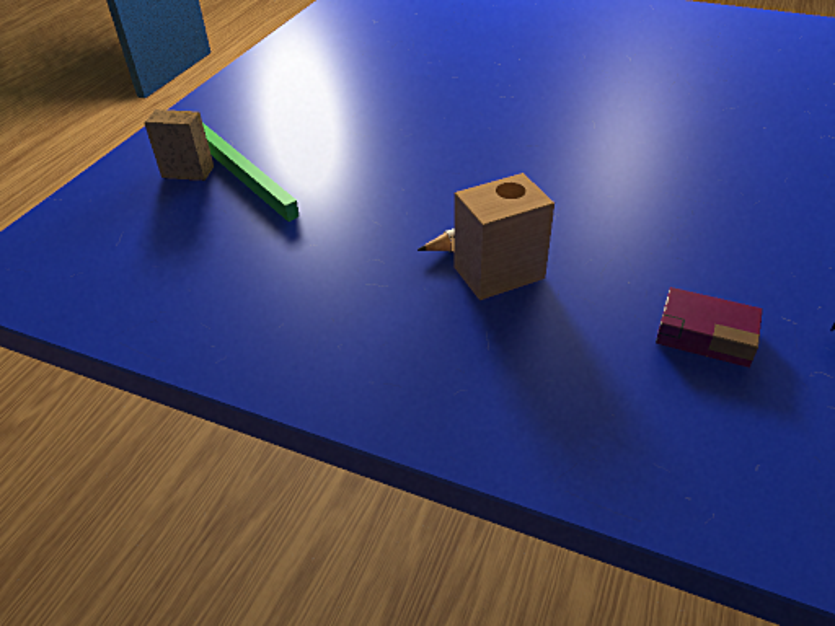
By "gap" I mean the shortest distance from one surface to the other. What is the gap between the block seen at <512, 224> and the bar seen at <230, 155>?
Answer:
0.159 meters
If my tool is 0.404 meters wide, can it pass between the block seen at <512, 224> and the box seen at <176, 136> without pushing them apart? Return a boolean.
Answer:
False
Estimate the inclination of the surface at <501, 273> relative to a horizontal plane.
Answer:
90 deg
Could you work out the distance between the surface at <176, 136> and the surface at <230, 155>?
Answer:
0.054 meters
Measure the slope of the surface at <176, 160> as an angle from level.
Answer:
90 deg
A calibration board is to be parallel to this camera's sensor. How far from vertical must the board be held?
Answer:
44 deg
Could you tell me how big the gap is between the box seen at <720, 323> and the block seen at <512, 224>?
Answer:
0.096 meters
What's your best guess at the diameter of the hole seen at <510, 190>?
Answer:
0.023 meters
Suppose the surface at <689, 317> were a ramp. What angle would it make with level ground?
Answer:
0 deg
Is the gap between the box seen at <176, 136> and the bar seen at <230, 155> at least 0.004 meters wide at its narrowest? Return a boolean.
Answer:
True
